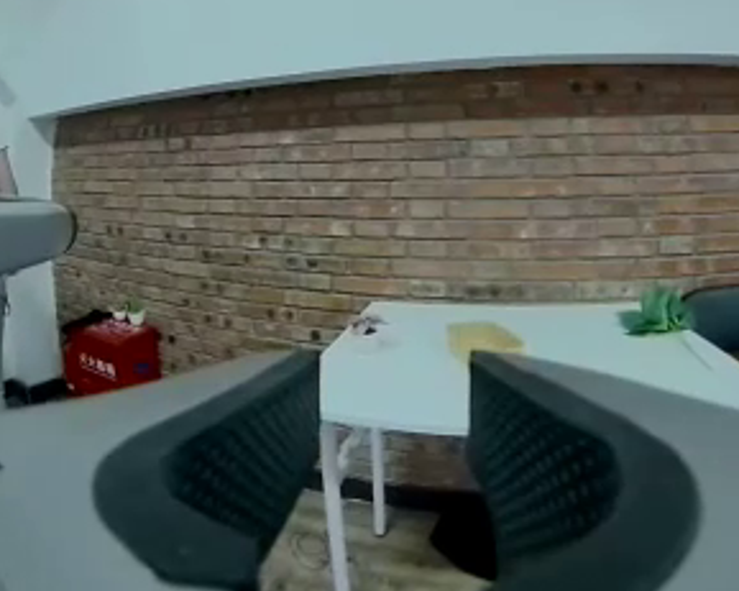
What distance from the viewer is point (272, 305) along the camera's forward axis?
130.5 cm

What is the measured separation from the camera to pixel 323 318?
1.26 meters

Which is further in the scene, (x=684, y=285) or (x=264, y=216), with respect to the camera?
(x=264, y=216)

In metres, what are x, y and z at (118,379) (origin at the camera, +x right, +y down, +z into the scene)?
(-0.928, 0.364, 1.384)

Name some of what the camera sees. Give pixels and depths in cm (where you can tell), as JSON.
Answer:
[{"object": "container", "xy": [484, 336], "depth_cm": 78.8}, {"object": "table", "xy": [561, 374]}]

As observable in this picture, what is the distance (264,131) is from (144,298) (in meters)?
0.86

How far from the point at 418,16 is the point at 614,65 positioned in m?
0.58

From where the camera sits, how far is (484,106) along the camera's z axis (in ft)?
3.12

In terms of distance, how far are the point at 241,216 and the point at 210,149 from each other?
27.1 centimetres

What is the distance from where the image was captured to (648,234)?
915 millimetres

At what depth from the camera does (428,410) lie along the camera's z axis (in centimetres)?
60.5

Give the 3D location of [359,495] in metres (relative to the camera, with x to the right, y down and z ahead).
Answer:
(-0.039, 0.712, 1.400)

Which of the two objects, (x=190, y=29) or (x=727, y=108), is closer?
(x=727, y=108)

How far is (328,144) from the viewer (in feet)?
3.65

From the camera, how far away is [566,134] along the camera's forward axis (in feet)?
2.98

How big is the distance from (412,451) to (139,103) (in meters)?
1.64

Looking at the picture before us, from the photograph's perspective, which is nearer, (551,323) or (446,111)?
(551,323)

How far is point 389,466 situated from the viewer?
132.5 centimetres
